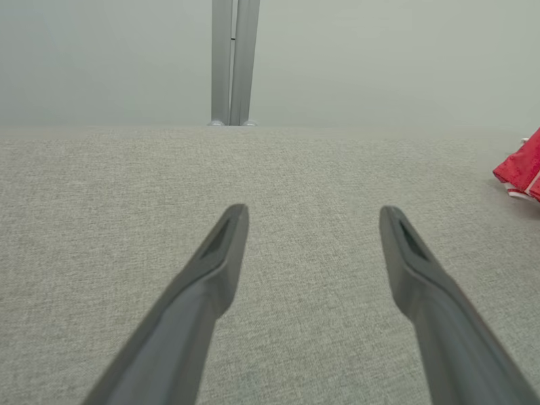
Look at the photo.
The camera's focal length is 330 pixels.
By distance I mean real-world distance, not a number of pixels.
### How far is pixel (82, 168) located from pixel (391, 386)?
26.1 cm

### What is the depth value of the grey post near (241, 46)?
60.5 cm

### how far apart the grey post near (241, 46) and pixel (413, 396)
60.3 cm

### Determine whether pixel (391, 386) is located at a distance greater than 8 cm from the camera.
yes

### Find the distance between pixel (295, 237) and the camera.
22.8 cm

